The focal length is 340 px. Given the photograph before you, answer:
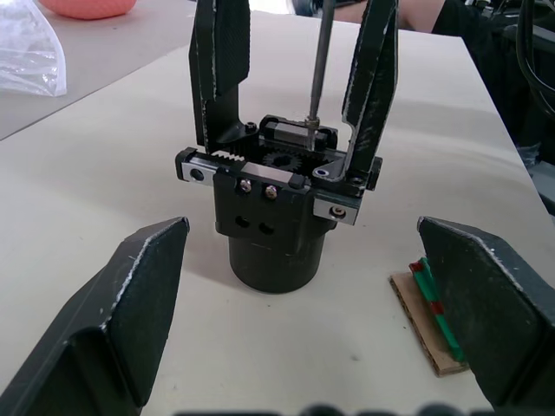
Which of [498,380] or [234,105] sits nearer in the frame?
[498,380]

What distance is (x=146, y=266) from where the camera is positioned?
71mm

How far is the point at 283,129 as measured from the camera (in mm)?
152

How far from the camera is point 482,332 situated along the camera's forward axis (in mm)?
71

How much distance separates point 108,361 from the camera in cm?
6.0

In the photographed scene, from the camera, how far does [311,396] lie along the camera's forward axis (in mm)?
127

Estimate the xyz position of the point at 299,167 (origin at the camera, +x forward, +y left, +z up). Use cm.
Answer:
(13.9, -0.8, 1.5)

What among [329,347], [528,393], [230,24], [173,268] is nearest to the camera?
[528,393]

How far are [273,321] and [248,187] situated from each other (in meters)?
0.07

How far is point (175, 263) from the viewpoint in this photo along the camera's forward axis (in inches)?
3.59

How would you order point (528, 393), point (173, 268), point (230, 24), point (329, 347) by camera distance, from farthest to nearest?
1. point (329, 347)
2. point (230, 24)
3. point (173, 268)
4. point (528, 393)

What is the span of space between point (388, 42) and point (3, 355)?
17.7 centimetres

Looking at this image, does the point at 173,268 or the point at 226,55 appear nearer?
the point at 173,268

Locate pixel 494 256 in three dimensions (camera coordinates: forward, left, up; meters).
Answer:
(0.069, -0.044, -0.011)

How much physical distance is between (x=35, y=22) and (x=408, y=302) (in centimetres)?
47.5

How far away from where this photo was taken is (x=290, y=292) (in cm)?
16.5

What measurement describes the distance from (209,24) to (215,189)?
2.15 inches

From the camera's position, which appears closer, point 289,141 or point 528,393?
point 528,393

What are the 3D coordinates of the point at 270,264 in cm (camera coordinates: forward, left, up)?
(15.0, 0.4, -2.7)

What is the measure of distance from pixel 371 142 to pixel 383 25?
36 millimetres

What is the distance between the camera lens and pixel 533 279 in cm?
6.4

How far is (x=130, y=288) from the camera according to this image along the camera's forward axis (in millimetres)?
64

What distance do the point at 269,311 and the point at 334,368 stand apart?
38 mm
